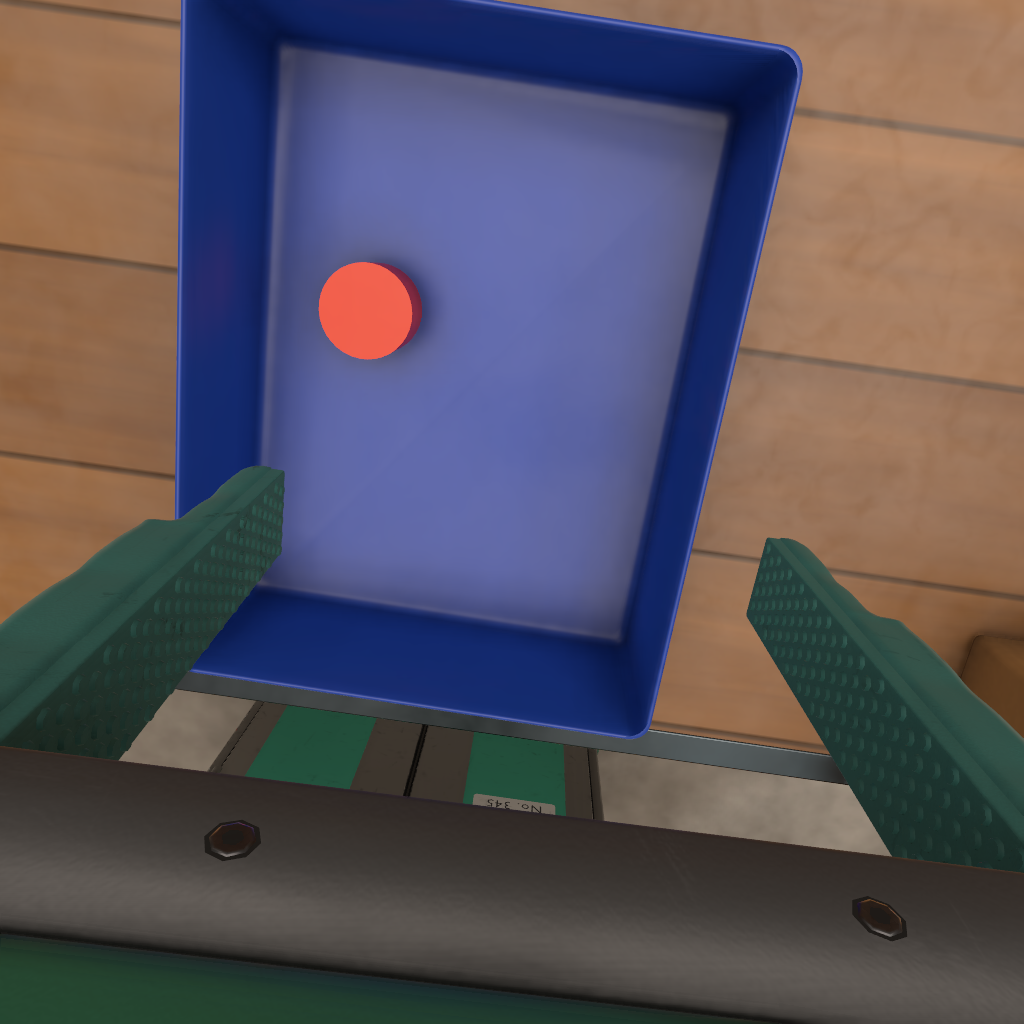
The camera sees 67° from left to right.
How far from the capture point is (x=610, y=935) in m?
0.06

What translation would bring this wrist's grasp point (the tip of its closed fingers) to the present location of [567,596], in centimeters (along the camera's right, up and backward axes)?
(3.7, -5.1, -34.0)

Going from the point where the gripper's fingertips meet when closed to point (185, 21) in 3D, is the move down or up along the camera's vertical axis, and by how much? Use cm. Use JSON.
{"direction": "up", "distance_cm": 23.0}

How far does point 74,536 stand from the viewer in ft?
1.82

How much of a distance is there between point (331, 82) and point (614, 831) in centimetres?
48.9

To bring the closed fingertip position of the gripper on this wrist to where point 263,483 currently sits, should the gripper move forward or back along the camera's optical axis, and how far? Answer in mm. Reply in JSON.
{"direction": "back", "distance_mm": 19}

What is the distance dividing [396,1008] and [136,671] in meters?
0.09

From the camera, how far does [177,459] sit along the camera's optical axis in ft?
1.34

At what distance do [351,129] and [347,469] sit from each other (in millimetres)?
212

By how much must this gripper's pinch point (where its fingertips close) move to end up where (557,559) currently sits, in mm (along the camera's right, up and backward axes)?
(29, -25, -332)

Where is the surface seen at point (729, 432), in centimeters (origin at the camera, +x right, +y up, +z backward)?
(14.5, 5.3, -51.1)

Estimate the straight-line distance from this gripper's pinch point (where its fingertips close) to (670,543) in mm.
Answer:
262

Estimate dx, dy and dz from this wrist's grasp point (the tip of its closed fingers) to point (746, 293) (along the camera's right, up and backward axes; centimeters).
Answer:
(11.0, 11.4, -16.3)

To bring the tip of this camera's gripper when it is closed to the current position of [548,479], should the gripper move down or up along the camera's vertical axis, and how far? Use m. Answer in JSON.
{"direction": "up", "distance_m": 0.031}

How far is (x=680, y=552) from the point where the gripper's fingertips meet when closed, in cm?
23.5

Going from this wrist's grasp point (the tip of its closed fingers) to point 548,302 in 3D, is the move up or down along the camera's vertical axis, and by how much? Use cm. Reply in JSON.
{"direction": "up", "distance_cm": 14.2}

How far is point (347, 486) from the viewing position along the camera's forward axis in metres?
0.53

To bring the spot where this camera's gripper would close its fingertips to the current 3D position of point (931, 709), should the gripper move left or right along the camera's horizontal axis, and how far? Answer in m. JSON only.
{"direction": "right", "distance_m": 0.068}

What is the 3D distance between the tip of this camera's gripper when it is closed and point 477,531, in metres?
0.33

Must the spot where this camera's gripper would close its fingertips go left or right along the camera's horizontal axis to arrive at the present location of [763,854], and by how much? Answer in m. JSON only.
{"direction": "right", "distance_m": 0.022}
